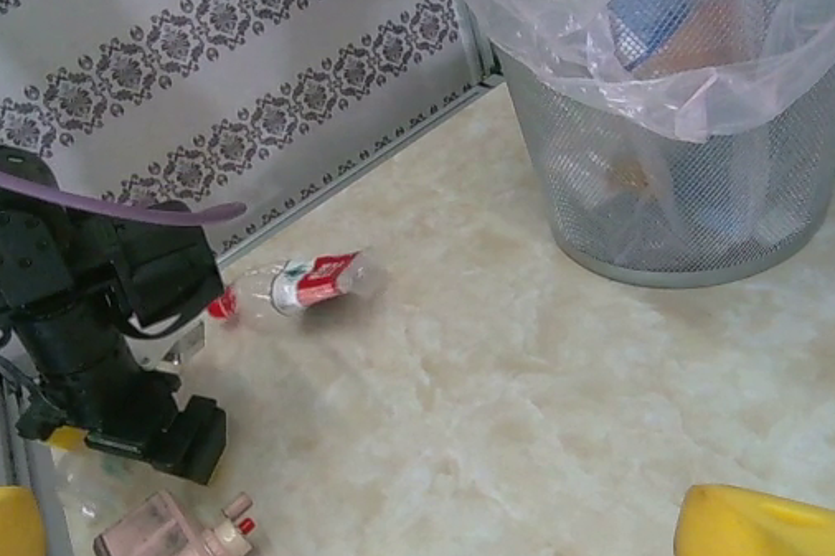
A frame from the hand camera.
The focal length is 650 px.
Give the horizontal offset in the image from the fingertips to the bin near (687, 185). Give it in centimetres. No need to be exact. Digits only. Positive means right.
21
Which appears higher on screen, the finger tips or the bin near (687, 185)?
The bin near (687, 185)
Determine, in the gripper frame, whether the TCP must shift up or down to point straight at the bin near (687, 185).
down
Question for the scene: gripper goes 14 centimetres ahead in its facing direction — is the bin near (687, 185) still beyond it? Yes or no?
Yes
